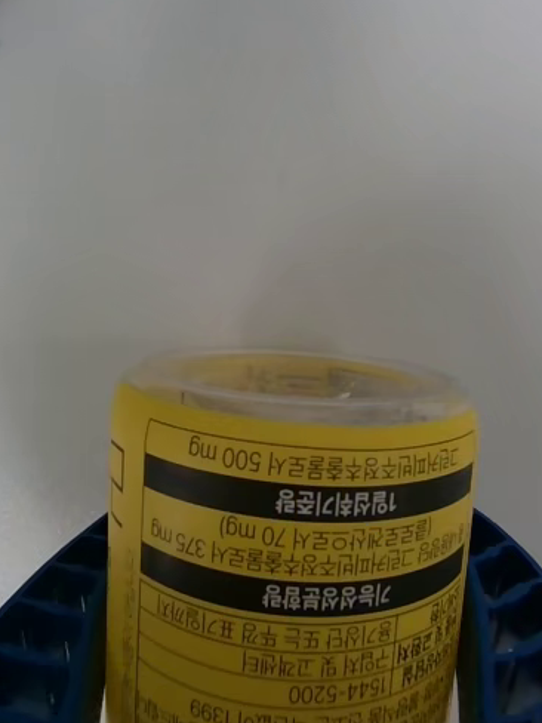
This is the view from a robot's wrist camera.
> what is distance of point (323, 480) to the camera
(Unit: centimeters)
about 8 cm
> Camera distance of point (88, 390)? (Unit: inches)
about 6 in
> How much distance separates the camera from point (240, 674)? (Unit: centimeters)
about 8 cm
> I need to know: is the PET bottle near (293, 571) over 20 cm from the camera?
no
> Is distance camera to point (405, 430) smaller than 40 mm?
no
